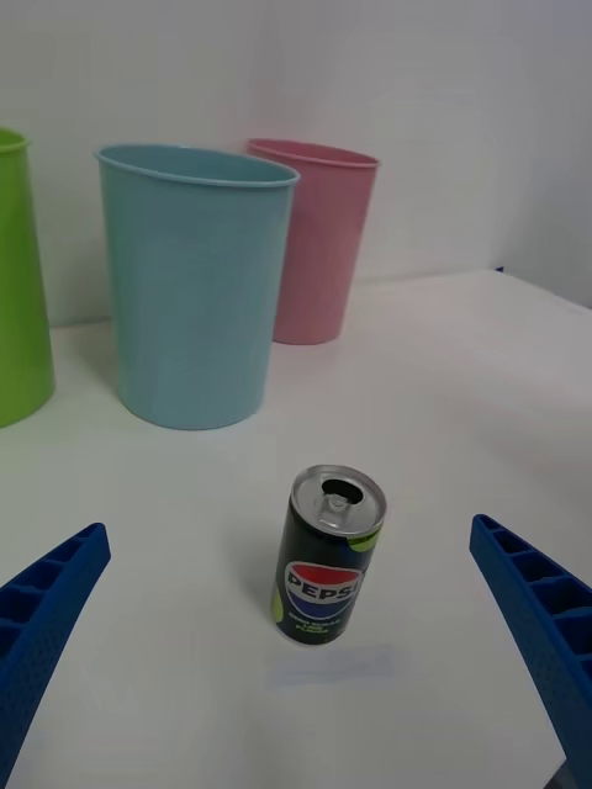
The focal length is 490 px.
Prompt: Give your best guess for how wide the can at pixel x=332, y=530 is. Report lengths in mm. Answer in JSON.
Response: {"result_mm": 49}

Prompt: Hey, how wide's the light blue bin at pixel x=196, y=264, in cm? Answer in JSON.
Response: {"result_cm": 14.0}

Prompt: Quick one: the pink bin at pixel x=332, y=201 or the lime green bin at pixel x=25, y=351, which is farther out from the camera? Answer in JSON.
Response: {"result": "pink bin"}

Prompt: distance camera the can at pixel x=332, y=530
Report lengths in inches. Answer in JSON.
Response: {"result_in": 9.6}

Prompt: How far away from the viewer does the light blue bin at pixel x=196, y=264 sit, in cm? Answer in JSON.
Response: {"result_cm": 36.9}

